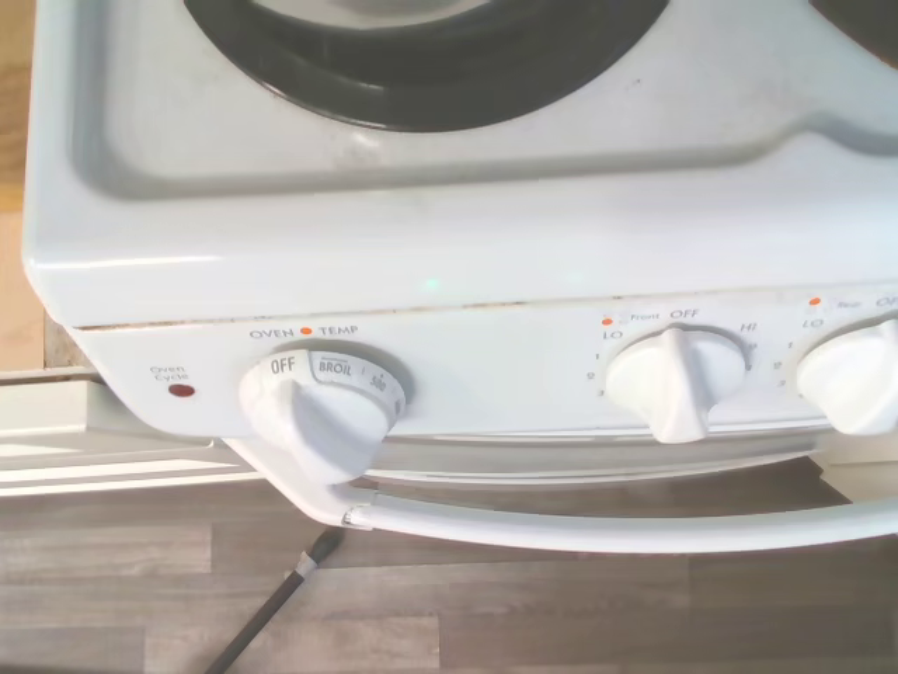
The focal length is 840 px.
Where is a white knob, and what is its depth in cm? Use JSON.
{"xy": [678, 372], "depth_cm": 29.2}
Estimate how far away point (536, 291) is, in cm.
27.9
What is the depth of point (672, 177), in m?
0.266
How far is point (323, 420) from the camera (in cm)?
29.7
